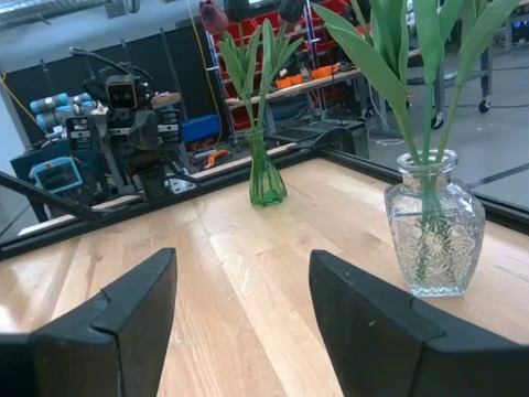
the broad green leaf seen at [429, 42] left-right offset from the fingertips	15.8 centimetres to the right
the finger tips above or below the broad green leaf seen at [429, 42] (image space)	below
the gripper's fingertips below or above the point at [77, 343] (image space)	above
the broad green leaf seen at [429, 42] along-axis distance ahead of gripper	20.6 centimetres
